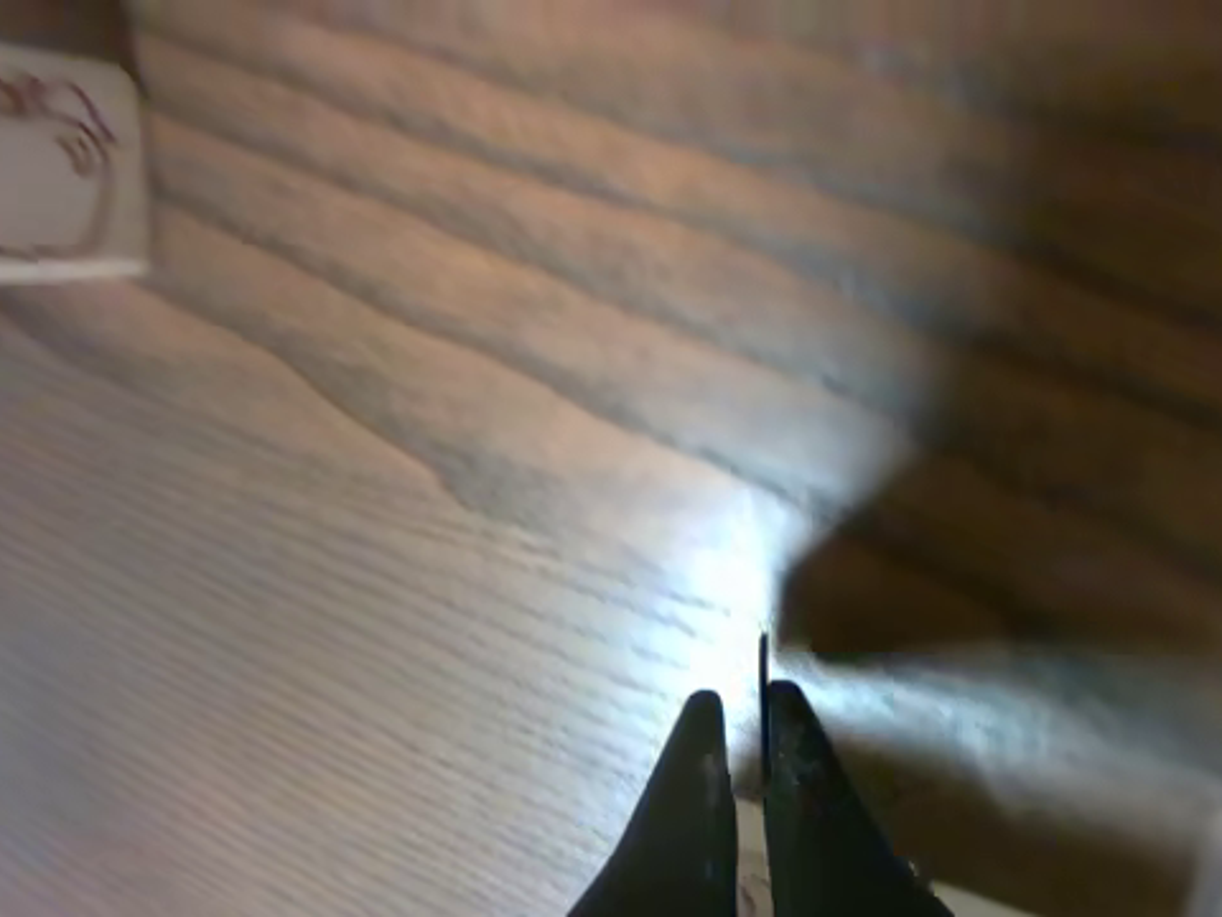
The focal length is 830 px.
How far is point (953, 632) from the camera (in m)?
0.099
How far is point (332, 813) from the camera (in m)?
0.150
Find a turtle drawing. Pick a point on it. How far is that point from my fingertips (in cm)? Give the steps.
Where the fingertips would meet: pixel (720, 758), depth ≈ 9.5 cm
Turtle drawing: pixel (8, 123), depth ≈ 10.8 cm
Ahead = object depth - fingertip depth = 10.8 - 9.5 = 1.3 cm
Right of the fingertips ≈ -9.4 cm
Down from the fingertips ≈ -7.9 cm
Straight-line distance = sqrt(ahead^2 + right^2 + down^2) = sqrt(1.3^2 + (-9.4)^2 + (-7.9)^2) = 12.3 cm
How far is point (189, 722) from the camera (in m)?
0.159
